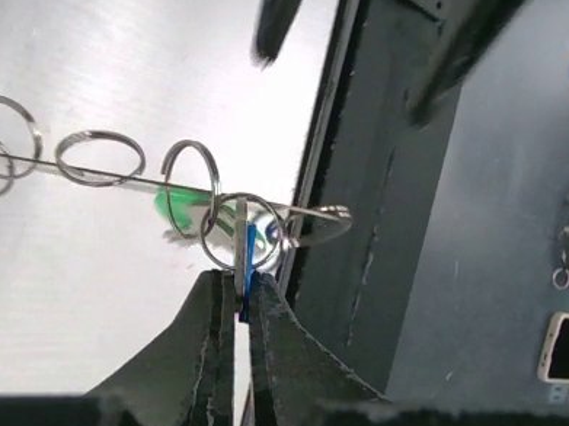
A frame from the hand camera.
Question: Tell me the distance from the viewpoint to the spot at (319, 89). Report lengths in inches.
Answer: approx. 16.6 in

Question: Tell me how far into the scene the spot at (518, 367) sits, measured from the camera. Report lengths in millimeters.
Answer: approx. 685 mm

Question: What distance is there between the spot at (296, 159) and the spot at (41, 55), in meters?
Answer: approx. 0.177 m

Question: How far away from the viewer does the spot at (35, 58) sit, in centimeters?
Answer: approx. 29.4 cm

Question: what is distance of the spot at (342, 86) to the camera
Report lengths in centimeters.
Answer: approx. 44.5 cm

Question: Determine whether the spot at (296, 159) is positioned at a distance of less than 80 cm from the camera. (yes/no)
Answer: yes

